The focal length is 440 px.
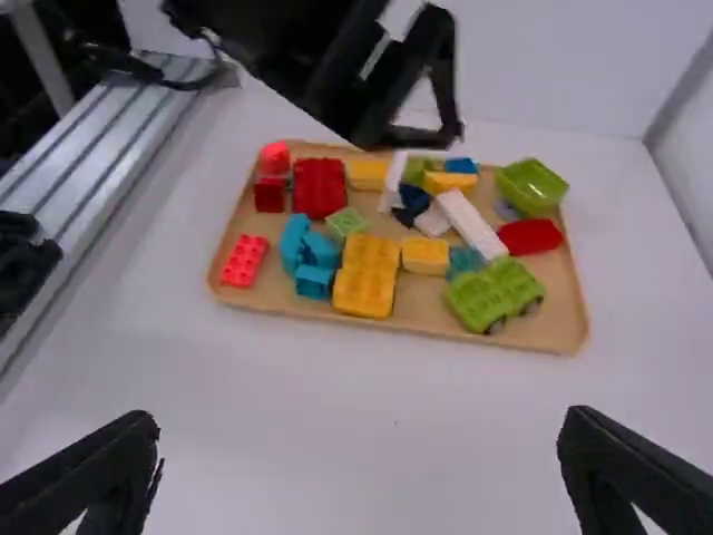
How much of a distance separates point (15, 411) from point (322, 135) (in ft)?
1.529

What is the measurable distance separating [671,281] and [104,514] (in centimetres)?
57.2

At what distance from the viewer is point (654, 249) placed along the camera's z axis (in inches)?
20.41

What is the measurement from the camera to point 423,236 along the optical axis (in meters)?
0.497

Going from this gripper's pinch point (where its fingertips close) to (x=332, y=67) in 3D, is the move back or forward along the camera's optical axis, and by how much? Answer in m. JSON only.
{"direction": "forward", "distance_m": 0.086}

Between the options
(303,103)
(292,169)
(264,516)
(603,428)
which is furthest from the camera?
(292,169)

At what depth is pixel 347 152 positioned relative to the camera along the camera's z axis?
1.917ft

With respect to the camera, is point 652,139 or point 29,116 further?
point 29,116

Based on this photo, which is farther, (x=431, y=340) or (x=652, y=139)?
(x=652, y=139)

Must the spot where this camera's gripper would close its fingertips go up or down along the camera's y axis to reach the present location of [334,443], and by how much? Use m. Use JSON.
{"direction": "down", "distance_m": 0.102}

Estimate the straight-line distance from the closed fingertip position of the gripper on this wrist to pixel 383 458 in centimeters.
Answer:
27.5

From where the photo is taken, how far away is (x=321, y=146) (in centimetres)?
58.5

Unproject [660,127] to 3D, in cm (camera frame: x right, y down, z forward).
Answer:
(45.6, -21.9, 65.3)

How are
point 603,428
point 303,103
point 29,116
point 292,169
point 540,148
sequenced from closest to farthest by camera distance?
1. point 603,428
2. point 303,103
3. point 292,169
4. point 540,148
5. point 29,116

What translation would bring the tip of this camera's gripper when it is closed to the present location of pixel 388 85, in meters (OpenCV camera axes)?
(0.012, -0.115, 0.091)

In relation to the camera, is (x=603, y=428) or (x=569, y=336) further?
(x=569, y=336)

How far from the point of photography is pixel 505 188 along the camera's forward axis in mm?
511

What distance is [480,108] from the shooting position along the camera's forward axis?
0.663 meters

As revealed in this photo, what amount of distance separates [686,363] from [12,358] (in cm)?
61.3

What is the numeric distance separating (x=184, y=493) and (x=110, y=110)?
1.564 feet

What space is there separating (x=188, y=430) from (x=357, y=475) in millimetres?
138

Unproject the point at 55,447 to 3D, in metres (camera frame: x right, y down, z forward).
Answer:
(-0.233, 0.134, 0.332)

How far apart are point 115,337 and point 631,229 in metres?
0.589

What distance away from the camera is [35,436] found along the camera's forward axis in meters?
0.336

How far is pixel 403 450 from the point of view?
35.0cm

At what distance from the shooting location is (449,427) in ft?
1.194

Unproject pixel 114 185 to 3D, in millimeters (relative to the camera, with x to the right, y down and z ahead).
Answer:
(-264, -95, 470)
